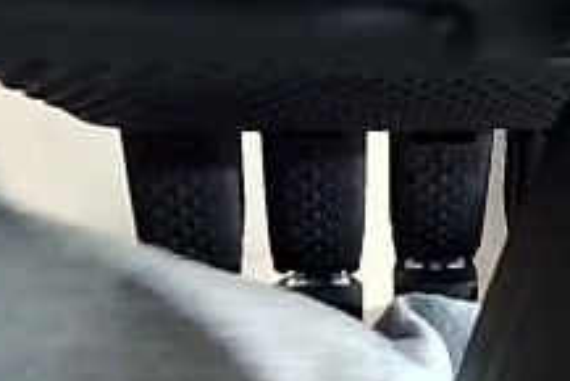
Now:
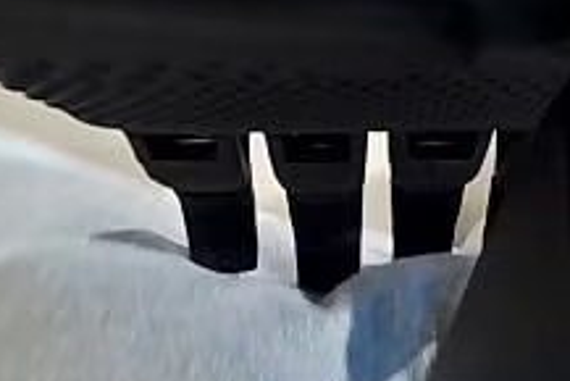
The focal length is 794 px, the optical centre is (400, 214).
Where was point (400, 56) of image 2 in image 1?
on the gripper
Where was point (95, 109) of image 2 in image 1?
on the gripper
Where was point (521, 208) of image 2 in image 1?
on the gripper
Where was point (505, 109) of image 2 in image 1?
on the gripper
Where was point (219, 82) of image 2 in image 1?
on the gripper
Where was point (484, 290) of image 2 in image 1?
on the gripper
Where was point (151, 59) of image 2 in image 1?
on the gripper
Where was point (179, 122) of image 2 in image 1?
on the gripper
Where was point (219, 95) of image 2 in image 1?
on the gripper
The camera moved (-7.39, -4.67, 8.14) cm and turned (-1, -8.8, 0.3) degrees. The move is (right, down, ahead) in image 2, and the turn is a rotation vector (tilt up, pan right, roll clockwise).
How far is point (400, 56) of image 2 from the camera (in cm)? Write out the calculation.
Same point in image 1: it moves with the camera, so can't triangulate
Estimated depth ≈ 7.1 cm
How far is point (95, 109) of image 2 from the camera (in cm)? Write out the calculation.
Same point in image 1: it moves with the camera, so can't triangulate
Estimated depth ≈ 8.6 cm
